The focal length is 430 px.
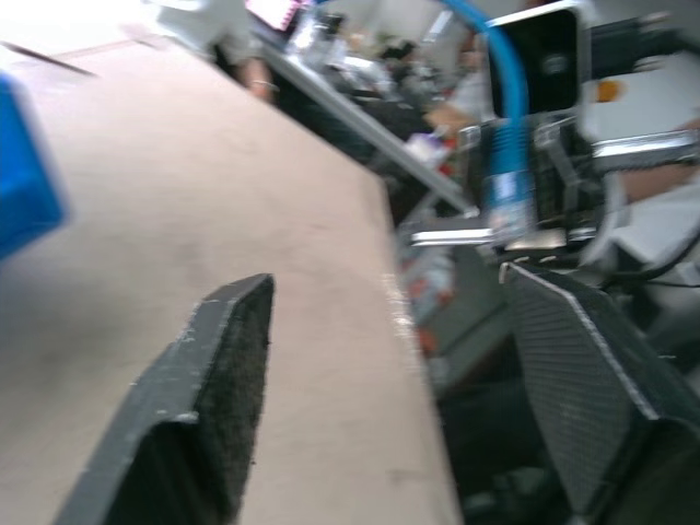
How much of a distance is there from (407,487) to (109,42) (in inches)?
21.07

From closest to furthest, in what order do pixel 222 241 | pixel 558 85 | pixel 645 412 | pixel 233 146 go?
pixel 645 412 → pixel 558 85 → pixel 222 241 → pixel 233 146

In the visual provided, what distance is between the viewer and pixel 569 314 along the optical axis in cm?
7.4

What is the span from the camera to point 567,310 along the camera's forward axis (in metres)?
0.074

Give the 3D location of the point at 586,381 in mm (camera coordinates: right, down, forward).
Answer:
(37, 18, 67)

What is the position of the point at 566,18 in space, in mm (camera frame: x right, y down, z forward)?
(96, -110, 190)

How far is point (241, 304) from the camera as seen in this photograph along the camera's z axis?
0.255 ft

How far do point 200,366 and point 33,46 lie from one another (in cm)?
44.1

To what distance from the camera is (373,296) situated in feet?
1.378

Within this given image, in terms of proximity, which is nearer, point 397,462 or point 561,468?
point 561,468

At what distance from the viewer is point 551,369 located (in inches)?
3.02

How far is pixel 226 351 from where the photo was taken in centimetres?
6.9

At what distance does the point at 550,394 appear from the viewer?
7.7cm

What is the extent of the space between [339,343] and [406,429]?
0.078 m

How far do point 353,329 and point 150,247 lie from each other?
6.59 inches

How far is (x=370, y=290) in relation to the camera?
0.424 m

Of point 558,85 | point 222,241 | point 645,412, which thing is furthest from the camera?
point 222,241

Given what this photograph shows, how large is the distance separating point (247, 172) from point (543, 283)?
40.7cm

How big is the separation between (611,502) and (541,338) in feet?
0.092

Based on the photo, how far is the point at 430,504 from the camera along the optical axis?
26.4 cm

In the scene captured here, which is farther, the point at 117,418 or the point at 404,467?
the point at 404,467

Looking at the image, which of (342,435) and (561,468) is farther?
(342,435)

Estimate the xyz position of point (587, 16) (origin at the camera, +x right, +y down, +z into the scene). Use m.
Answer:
(0.107, -0.111, 0.191)
